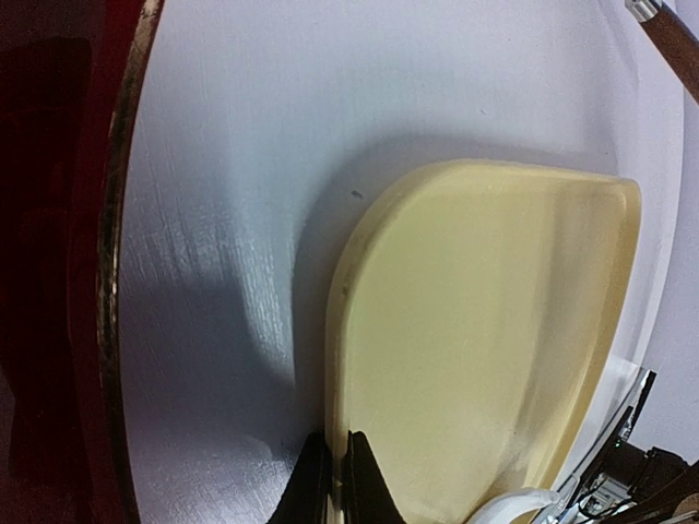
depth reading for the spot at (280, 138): 69 mm
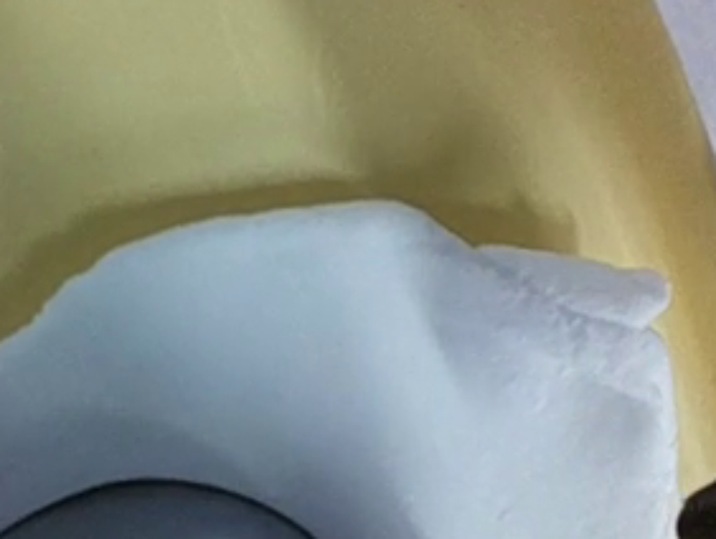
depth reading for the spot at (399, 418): 91 mm
